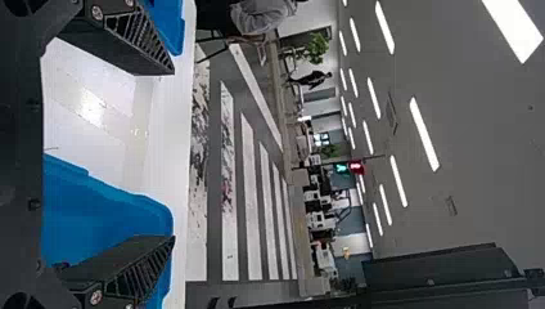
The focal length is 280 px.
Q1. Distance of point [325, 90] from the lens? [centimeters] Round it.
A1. 807

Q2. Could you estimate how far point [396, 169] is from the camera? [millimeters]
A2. 6312

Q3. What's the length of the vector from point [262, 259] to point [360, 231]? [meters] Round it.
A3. 6.52

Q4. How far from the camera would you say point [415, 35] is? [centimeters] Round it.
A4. 409

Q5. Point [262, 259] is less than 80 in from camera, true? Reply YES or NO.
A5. NO

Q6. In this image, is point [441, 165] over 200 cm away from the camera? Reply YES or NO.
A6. YES

